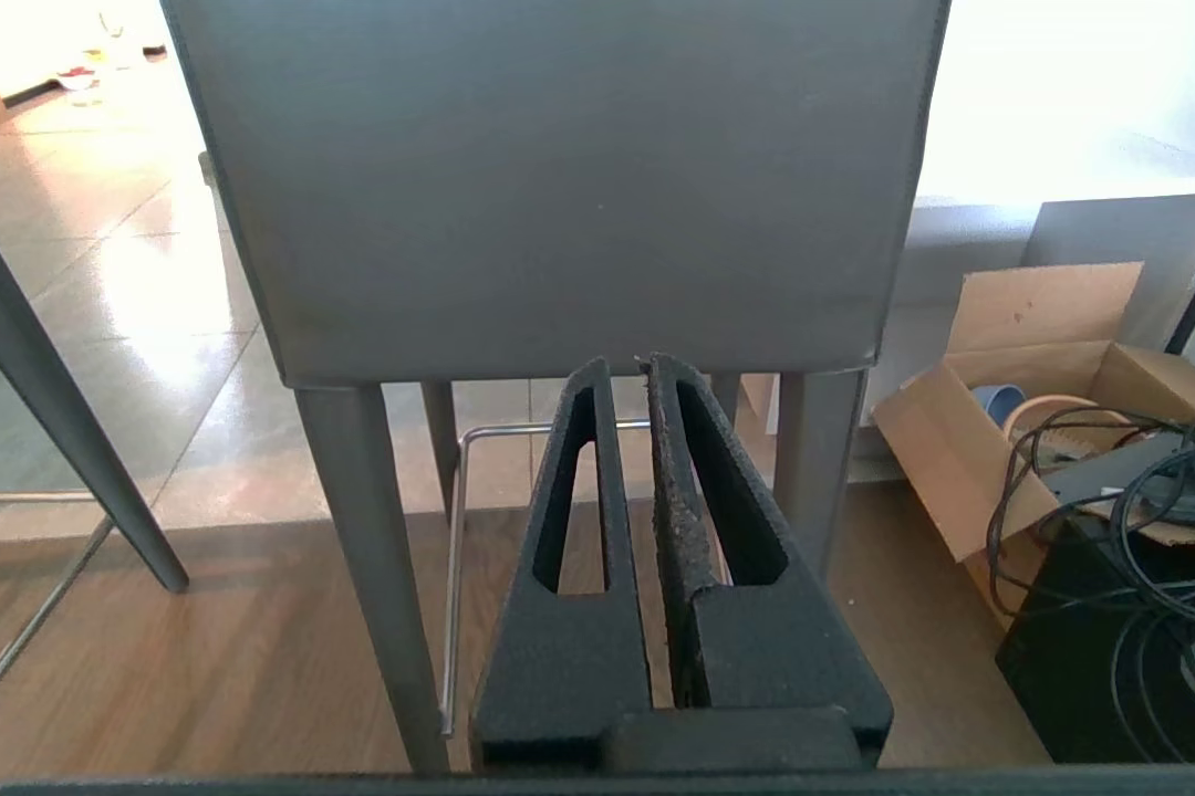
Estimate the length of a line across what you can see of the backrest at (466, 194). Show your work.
Actual span ≈ 36.0 cm
Edge pixels: (222, 194), (913, 194)
Span in the image = 913 − 222 = 691 px
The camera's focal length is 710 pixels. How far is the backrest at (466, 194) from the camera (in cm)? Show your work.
Depth = focal length × actual span / span in the image = 710 × 36.0 / 691 = 37.0 cm
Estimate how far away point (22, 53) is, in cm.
314.7
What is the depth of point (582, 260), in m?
0.388
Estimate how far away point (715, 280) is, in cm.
39.7
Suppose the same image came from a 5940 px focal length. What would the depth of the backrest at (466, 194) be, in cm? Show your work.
Depth = focal length × actual span / span in the image = 5940 × 36.0 / 691 = 309.5 cm
